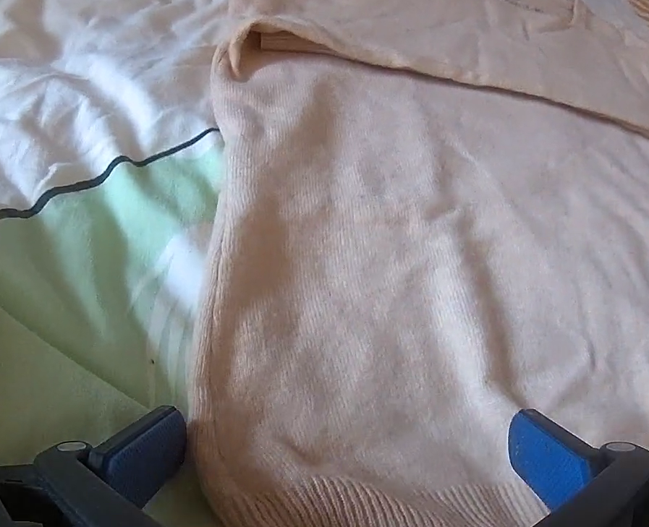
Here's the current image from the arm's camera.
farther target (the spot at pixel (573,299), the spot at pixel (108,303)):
The spot at pixel (573,299)
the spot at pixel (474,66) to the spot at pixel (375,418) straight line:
9 inches
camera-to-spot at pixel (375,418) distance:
7 inches
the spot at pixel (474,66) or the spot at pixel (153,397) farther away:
The spot at pixel (474,66)
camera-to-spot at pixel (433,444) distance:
7 inches
